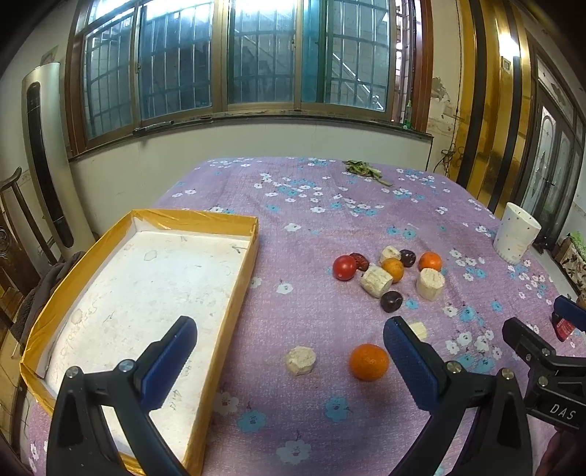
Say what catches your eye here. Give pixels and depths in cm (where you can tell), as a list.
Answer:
- pale cork-like round (300, 360): 17.3 cm
- purple flowered cloth (311, 227): 35.9 cm
- pale block (417, 329)

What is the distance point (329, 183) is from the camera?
51.7 centimetres

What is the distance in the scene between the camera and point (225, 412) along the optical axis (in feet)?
0.475

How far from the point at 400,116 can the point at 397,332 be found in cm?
161.2

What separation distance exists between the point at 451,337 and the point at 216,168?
64.9 cm

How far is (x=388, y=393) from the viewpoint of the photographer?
15.7cm

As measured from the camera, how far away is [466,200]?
1.691 ft

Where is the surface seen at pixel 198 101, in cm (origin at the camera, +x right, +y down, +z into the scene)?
(-61.3, -101.6, 118.3)

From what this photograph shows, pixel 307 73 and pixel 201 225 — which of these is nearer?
pixel 201 225

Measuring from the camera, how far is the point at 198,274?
267 millimetres

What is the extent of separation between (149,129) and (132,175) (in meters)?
0.373

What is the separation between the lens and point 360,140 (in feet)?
3.916

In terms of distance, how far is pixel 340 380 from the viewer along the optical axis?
0.171 m

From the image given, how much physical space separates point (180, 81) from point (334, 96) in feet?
3.511

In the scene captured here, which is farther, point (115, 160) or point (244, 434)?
point (115, 160)

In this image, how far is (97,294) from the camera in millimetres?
214

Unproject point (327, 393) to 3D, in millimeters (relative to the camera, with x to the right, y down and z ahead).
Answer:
(32, 120, 162)

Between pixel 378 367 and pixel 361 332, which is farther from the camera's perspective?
pixel 361 332
